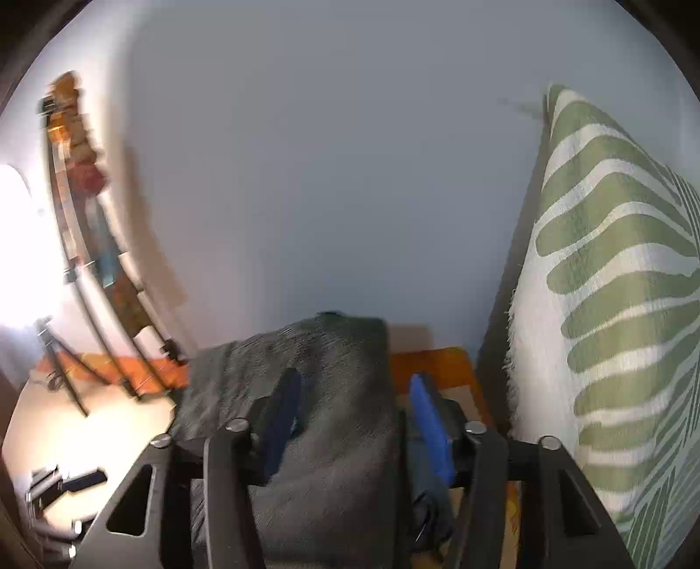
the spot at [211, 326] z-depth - 392 millimetres.
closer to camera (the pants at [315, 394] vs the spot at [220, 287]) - The pants at [315, 394].
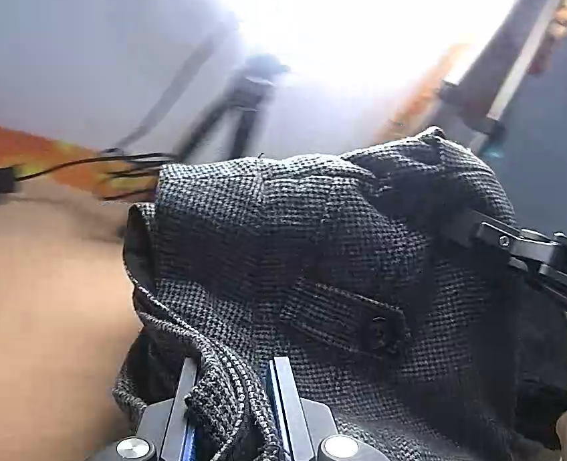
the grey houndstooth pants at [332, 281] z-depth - 164 millimetres.
